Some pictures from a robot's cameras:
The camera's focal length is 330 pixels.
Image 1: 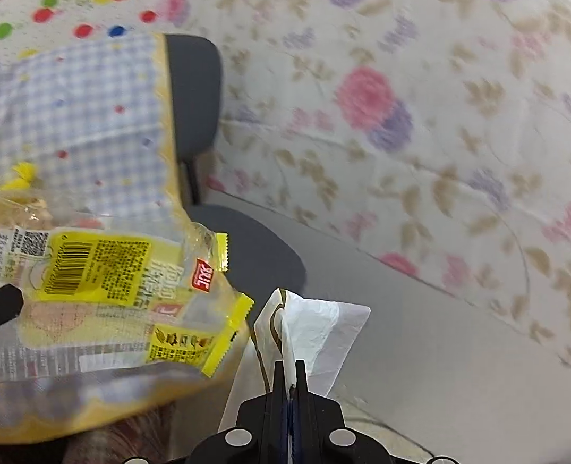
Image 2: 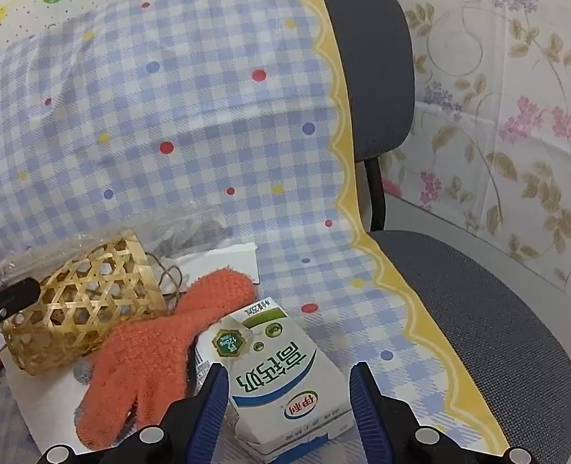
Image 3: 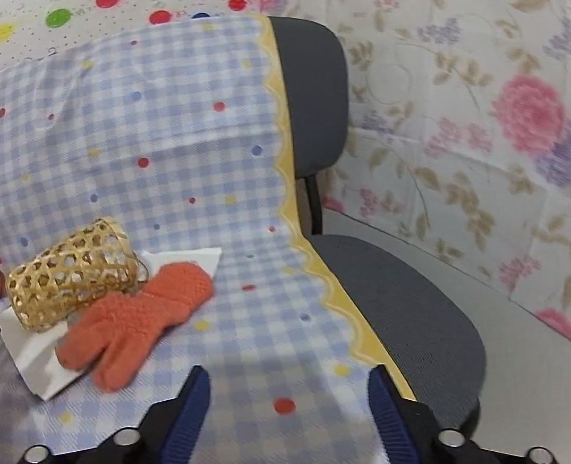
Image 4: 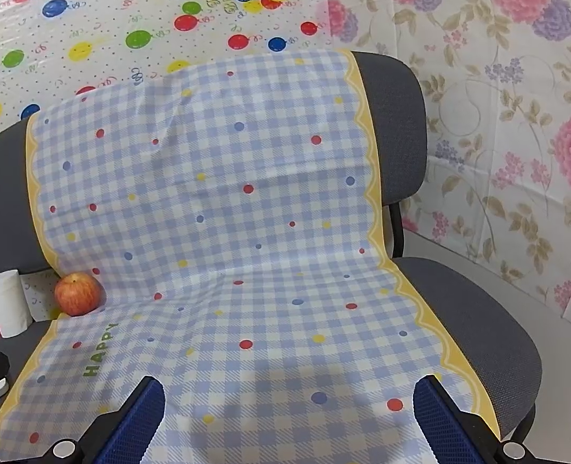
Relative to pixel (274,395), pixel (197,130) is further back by 18.4 centimeters.
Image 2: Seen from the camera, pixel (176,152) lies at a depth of 34.6 centimeters.
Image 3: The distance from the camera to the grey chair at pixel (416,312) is 30.2 centimeters.
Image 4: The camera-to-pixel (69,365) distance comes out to 34.1 centimeters.
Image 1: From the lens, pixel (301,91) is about 59.1 centimeters away.
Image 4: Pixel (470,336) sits 32.4 centimeters from the camera.
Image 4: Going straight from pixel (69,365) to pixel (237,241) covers 32.2 centimeters.
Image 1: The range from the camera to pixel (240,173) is 76.2 centimeters.
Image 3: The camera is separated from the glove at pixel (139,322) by 25.8 centimeters.
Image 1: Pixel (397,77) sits 46.7 centimeters from the camera.
